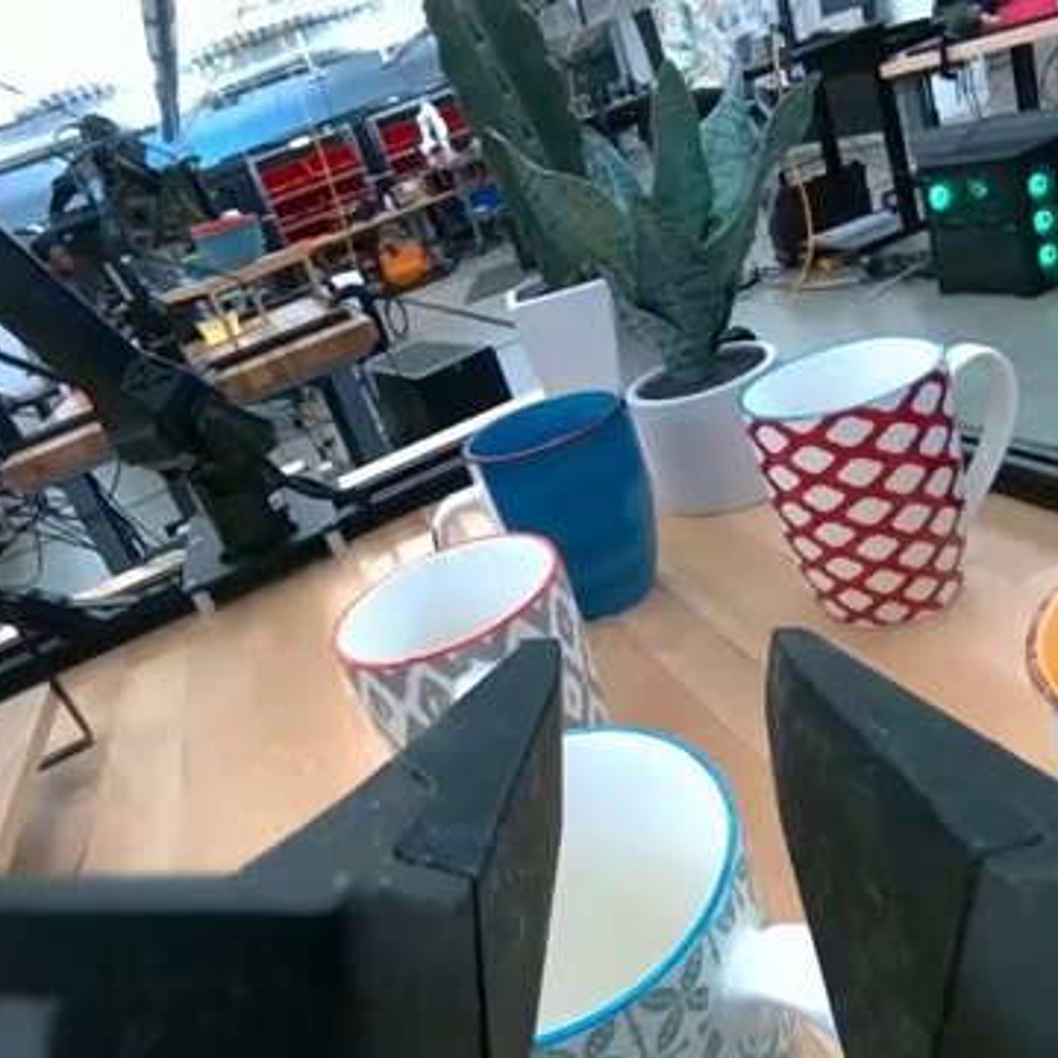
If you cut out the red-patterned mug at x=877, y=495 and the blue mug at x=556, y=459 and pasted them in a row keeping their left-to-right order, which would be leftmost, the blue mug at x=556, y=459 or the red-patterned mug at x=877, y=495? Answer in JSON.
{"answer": "the blue mug"}

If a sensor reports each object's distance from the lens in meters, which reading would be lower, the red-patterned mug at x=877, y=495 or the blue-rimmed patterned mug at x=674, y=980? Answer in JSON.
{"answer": "the blue-rimmed patterned mug"}

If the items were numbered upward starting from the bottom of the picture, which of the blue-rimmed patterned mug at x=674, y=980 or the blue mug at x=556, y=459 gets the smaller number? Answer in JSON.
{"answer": "the blue-rimmed patterned mug"}

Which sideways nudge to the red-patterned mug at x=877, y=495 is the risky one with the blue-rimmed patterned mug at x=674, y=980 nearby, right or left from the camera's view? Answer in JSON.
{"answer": "left"}

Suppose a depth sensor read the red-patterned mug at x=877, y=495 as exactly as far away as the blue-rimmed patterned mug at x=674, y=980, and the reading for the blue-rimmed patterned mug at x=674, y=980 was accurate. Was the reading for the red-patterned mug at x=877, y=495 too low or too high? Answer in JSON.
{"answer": "too low"}

